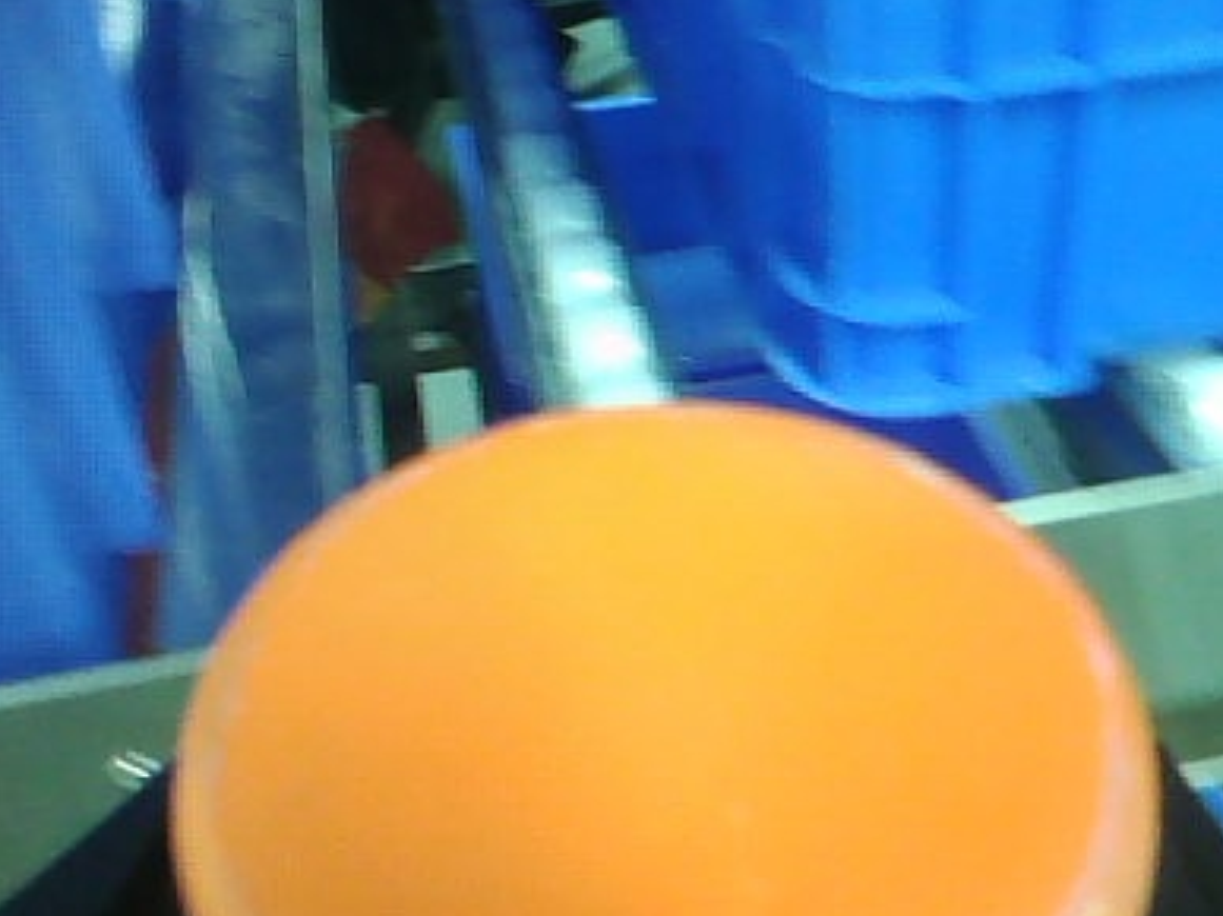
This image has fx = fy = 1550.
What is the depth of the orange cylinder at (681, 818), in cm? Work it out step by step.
Physical span ≈ 4.9 cm
Opposite edges: (172, 818), (1158, 818)
Span in the image = 1158 − 172 = 986 px
Distance from the camera = focal length × physical span ÷ span in the image = 1550 × 4.9 ÷ 986 = 7.7 cm
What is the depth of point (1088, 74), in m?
0.32
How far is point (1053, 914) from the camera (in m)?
0.07
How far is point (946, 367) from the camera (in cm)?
36.7
